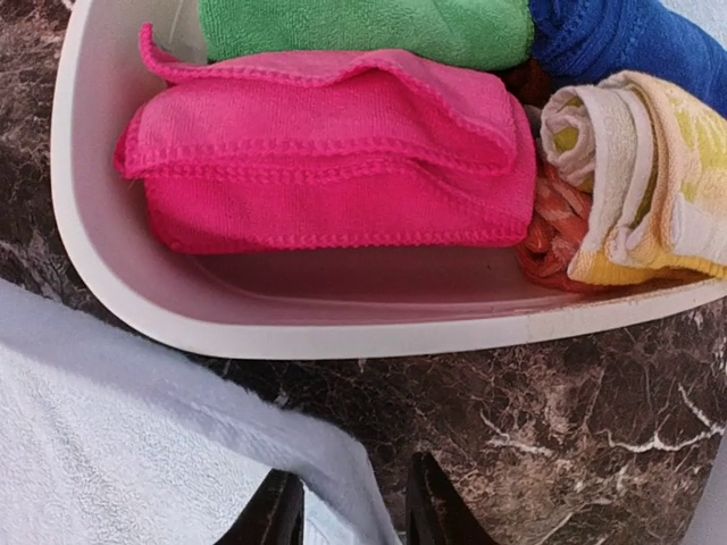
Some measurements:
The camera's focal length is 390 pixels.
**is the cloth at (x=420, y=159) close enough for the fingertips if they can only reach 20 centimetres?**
Yes.

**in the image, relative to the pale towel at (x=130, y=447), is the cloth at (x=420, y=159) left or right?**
right

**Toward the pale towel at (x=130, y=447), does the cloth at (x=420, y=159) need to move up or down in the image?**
down

